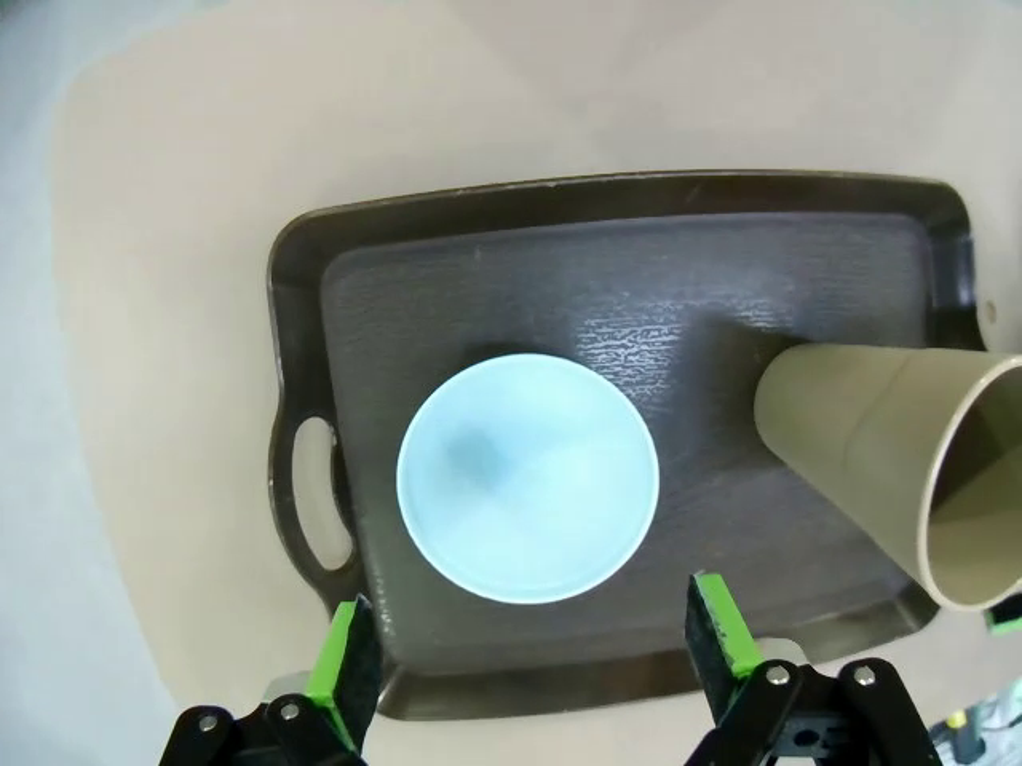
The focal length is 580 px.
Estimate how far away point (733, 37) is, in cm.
26.2
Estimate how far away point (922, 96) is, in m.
0.262
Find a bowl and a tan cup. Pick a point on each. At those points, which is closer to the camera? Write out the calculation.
Bowl: pixel (527, 479), depth ≈ 28.2 cm
Tan cup: pixel (895, 461), depth ≈ 15.1 cm
Comparison: 15.1 < 28.2
Closer to the camera: tan cup
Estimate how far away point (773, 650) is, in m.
0.097
